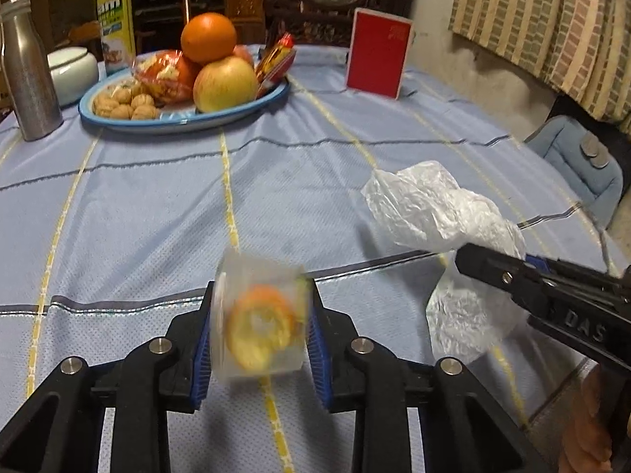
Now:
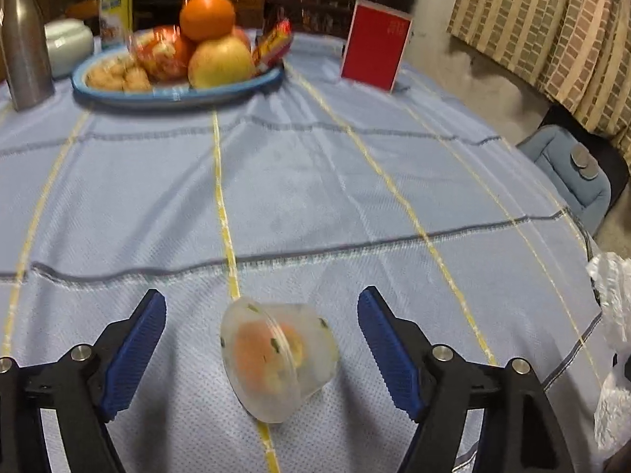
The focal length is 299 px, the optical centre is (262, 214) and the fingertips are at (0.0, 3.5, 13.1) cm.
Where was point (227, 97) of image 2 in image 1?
[234, 118]
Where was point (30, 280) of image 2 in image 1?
[51, 313]
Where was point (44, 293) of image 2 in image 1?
[65, 325]
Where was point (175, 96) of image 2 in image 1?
[182, 120]
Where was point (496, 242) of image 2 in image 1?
[509, 247]
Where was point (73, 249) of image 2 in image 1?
[90, 280]
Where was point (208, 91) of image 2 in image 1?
[214, 114]
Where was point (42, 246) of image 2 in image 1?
[60, 279]
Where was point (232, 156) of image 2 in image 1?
[242, 179]
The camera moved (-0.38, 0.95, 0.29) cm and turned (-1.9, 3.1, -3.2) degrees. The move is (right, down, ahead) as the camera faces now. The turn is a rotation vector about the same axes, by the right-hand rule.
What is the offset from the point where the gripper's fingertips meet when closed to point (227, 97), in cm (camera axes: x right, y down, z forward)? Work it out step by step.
Match in image 1: (234, 118)
Lens distortion: small
Without the rotation = (234, 118) rotated by (1.9, -3.1, 3.2) degrees = (223, 104)
Disparity in y = 104 - 97 = 7 px, too small to triangulate
Depth by eye: about 32.6 cm
Right of the camera: about -4.1 cm
Down from the camera: about -13.5 cm
Offset = (right, down, depth) - fingertips = (-4.1, -13.5, 32.6) - (0.0, 3.5, 13.1) = (-4.1, -17.0, 19.5) cm
Between the fingers? no
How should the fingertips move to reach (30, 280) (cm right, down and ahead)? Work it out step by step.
Match in image 1: (51, 313)
Lens distortion: too large to triangulate
Depth by eye: about 14.7 cm
Right of the camera: about -15.0 cm
Down from the camera: about 4.3 cm
Offset = (right, down, depth) - fingertips = (-15.0, 4.3, 14.7) - (0.0, 3.5, 13.1) = (-15.0, 0.8, 1.6) cm
Between the fingers? no
